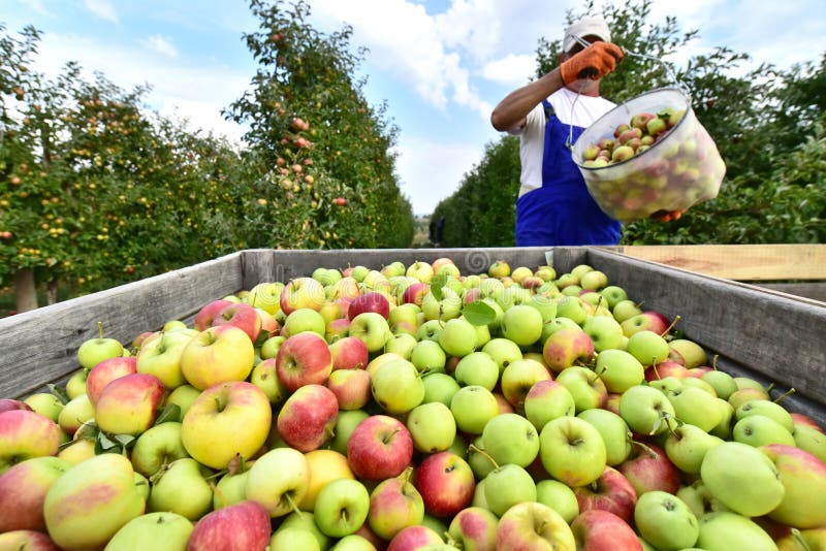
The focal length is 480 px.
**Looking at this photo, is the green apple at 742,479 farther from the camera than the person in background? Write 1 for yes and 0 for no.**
0

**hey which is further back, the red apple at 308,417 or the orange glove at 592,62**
The orange glove

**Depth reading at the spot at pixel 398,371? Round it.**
Approximately 0.53 m

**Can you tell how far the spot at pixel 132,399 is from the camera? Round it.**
Approximately 0.50 m

